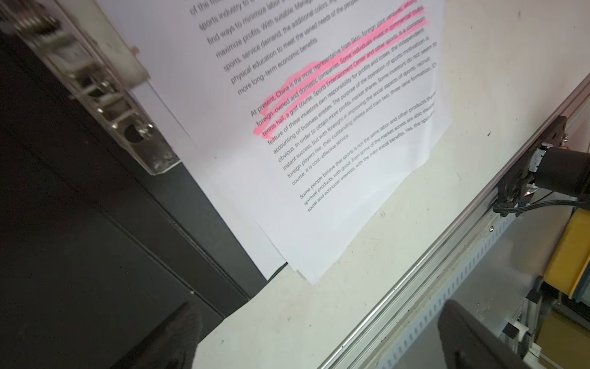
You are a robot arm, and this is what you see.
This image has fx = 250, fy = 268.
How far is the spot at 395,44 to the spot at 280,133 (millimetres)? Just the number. 110
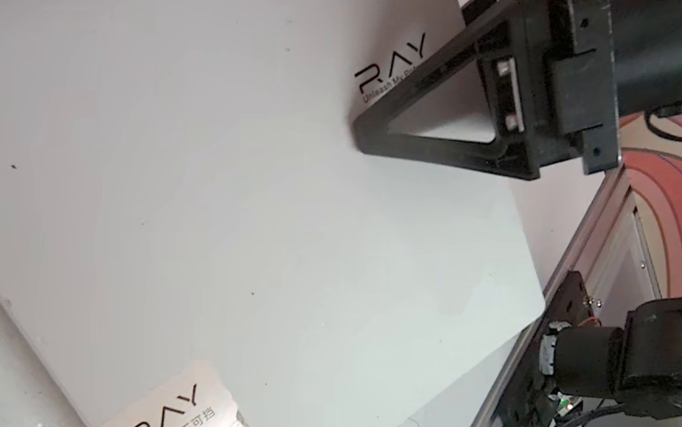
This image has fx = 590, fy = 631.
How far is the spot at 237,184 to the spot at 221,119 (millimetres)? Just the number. 28
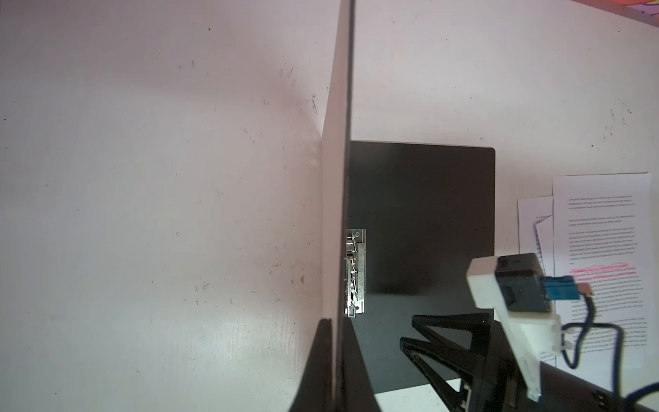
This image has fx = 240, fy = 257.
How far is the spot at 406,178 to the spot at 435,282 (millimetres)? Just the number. 142
